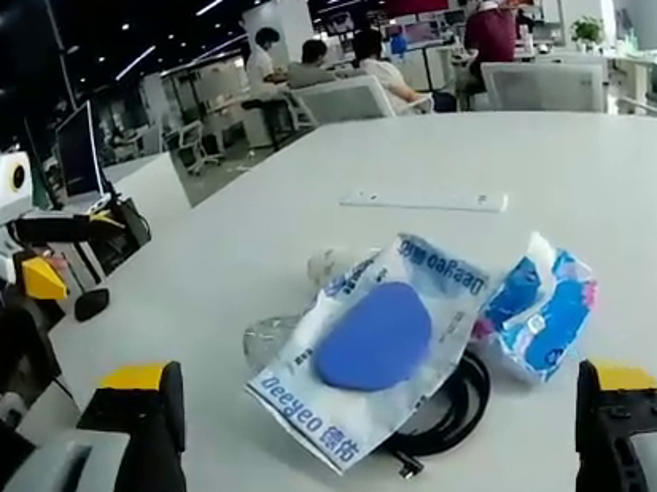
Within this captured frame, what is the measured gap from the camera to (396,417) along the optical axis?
9.48 inches

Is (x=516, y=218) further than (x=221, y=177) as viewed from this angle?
No

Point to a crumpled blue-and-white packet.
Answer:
(543, 306)

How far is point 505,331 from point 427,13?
11.206 ft

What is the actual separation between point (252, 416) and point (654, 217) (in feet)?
1.993

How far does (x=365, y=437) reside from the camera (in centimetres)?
23.3

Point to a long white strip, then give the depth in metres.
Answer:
(423,201), 0.566 metres

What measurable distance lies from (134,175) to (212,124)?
9.566ft

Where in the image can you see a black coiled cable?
(452,416)

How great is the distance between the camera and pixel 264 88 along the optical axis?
330.6cm

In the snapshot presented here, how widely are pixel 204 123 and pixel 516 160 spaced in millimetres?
4739

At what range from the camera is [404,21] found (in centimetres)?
273.4

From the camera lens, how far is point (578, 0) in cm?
284.1

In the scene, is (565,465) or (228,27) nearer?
(565,465)

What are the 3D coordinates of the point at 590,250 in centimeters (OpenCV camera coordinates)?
(33.3, 1.4, 33.9)

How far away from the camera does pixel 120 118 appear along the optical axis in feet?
15.990

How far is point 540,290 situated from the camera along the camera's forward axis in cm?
26.6

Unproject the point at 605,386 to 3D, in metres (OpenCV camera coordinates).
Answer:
(0.078, 0.044, 0.068)

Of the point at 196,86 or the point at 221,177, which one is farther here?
the point at 196,86

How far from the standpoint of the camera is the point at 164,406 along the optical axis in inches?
3.09
